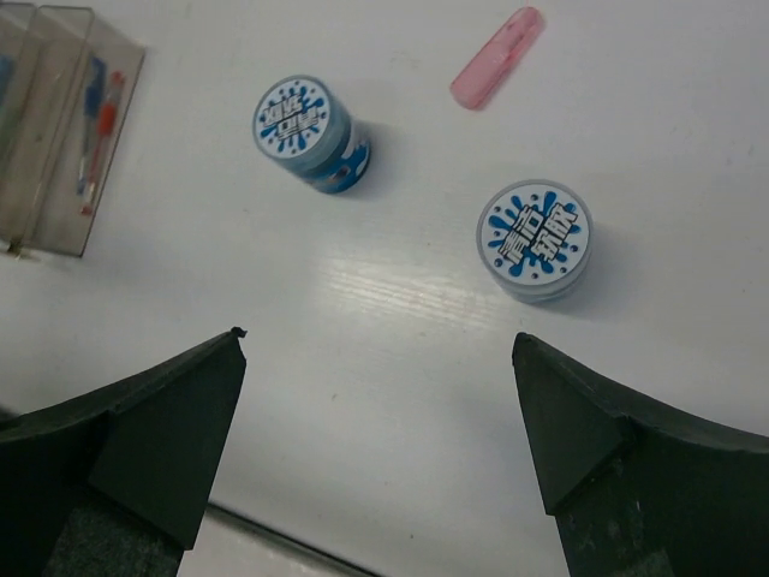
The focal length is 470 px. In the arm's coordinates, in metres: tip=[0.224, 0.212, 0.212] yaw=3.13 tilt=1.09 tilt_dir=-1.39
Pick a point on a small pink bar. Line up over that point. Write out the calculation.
Small pink bar: at (474, 87)
Going straight down, the gripper lands at: (485, 359)
Error right in the image ≈ 0.001 m
Error up in the image ≈ 0.200 m
Image right, in the arm's axes = (cos(yaw), sin(yaw)) = (cos(3.13), sin(3.13)) = (-1.000, 0.012)
Image up, in the arm's axes = (-sin(yaw), cos(yaw)) = (-0.012, -1.000)
Move = error right × image right + error up × image up = 0.001 × (-1.000, 0.012) + 0.200 × (-0.012, -1.000) = (-0.003, -0.200) m
Goal = tip + move = (0.224, 0.212) + (-0.003, -0.200) = (0.221, 0.012) m
Distance to move = √((-0.003)² + (-0.200)²) = 0.200 m
Lined up before the move (within 0.02 m)? 0.200 ≥ 0.02, so no
